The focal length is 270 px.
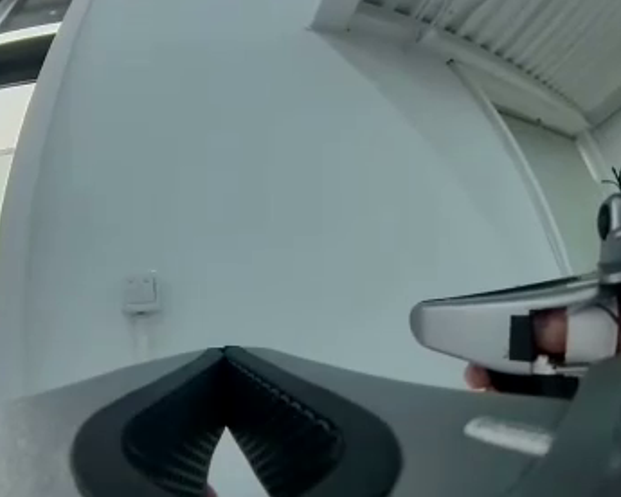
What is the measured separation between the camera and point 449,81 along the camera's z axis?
1.46 meters

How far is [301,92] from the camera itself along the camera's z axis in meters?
0.91

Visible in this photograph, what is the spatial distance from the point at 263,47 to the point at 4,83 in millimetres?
1417

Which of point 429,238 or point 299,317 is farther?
point 429,238

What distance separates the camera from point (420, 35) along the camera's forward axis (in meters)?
1.37

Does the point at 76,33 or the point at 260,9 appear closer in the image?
the point at 76,33

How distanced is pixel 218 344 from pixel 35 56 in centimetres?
164.7

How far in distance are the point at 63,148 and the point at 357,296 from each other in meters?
0.91

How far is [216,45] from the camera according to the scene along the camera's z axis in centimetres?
83.5

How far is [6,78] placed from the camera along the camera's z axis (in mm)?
640

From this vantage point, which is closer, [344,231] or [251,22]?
[344,231]

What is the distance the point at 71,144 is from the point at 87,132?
62mm

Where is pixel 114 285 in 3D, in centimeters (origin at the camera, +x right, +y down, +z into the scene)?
(-42.3, 9.5, 49.3)

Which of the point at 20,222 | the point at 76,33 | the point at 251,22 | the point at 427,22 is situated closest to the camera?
the point at 20,222

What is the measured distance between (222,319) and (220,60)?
2.932ft

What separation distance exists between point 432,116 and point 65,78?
152.4cm

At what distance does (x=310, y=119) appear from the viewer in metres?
0.88

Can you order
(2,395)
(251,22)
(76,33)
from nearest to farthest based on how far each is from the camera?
(2,395) → (76,33) → (251,22)

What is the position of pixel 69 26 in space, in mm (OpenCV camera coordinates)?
(-897, -917, 576)

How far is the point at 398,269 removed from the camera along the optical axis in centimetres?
83.2

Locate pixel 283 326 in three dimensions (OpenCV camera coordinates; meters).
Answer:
(-0.058, 0.185, 0.639)

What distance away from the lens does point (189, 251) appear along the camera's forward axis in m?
0.59

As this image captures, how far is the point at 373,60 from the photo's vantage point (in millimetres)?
1196
